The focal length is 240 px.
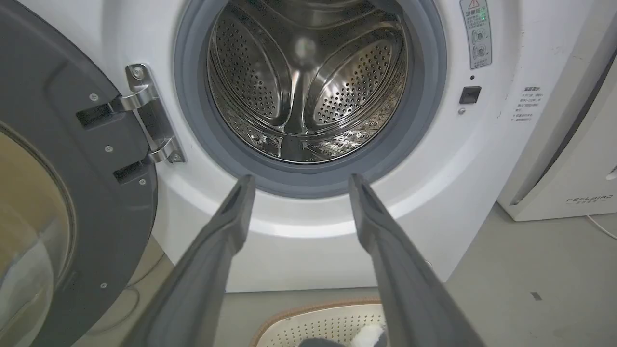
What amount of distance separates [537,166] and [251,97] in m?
0.787

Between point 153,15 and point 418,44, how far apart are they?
29.8cm

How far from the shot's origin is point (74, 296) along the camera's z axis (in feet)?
0.912

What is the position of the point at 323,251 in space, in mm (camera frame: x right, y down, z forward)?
(35, 166, 465)

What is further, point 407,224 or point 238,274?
point 238,274

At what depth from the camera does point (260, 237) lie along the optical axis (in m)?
0.436

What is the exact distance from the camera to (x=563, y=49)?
9.74 inches

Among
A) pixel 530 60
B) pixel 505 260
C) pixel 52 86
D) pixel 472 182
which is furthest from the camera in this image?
pixel 505 260

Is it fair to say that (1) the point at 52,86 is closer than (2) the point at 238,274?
Yes

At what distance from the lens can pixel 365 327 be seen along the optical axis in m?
0.439

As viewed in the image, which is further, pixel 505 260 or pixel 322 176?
pixel 505 260

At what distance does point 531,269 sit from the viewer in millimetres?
593

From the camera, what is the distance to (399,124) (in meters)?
0.359

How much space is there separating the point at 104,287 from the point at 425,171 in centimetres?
49.2

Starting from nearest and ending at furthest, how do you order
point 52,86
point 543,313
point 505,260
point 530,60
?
1. point 52,86
2. point 530,60
3. point 543,313
4. point 505,260

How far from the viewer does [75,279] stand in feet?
0.893

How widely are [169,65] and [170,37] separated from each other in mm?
32

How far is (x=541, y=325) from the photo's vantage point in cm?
48.6

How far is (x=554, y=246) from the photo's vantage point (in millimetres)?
635

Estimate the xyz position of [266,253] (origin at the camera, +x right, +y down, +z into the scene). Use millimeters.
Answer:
(-78, 171, 467)

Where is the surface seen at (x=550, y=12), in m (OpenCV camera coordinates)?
(0.257, -0.163, 0.227)

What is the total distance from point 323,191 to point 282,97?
0.345 m

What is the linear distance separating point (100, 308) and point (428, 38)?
1.781 ft
